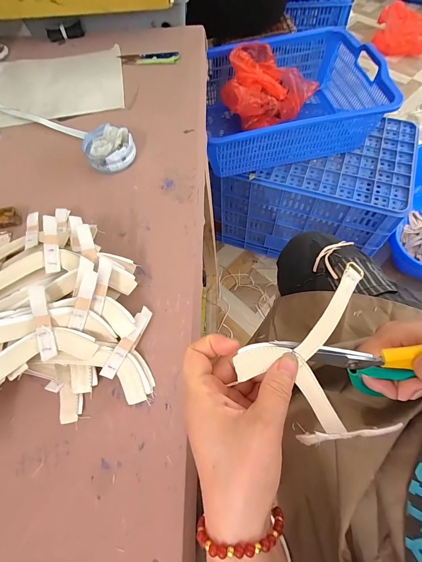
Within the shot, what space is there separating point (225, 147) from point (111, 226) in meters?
0.460

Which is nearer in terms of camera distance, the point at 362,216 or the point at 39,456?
the point at 39,456

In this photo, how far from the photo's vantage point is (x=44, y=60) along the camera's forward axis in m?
0.552

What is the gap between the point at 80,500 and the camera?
25.0 centimetres

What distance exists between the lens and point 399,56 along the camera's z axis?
5.387 ft

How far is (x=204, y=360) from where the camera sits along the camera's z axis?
0.219 m

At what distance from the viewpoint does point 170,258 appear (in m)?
0.357

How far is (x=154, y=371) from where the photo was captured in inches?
11.63

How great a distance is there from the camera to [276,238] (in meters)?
1.039

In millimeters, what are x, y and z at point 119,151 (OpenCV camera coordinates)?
(-125, -177, 392)

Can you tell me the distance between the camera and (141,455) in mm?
264

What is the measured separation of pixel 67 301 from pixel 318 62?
106.2 cm

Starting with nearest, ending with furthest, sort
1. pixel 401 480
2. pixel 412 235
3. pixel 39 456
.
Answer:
pixel 401 480 → pixel 39 456 → pixel 412 235

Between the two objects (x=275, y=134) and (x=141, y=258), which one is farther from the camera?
(x=275, y=134)

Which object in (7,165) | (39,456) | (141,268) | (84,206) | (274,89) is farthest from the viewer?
(274,89)

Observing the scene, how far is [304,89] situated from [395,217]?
44.0cm

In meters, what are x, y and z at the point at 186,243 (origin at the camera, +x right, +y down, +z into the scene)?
(-0.032, -0.048, 0.366)

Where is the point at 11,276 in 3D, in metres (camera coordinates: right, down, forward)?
(-0.190, -0.004, 0.273)

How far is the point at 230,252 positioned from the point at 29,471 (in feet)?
3.222

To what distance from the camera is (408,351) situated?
0.220 m

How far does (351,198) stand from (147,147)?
606 millimetres

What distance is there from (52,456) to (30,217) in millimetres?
267

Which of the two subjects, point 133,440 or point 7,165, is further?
point 7,165
